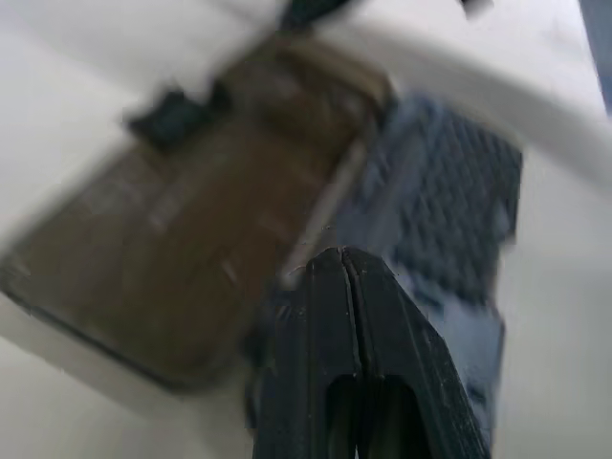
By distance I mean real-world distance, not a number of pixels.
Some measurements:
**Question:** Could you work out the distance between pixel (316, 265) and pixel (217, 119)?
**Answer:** About 12.8 centimeters.

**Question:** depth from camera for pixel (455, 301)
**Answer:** About 15.3 centimeters.

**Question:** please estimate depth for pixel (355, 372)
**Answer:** About 5.7 centimeters.

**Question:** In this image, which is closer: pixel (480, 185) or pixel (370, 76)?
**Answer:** Pixel (480, 185).

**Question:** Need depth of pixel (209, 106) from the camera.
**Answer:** About 18.5 centimeters.

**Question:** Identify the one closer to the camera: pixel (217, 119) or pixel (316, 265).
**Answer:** Pixel (316, 265).

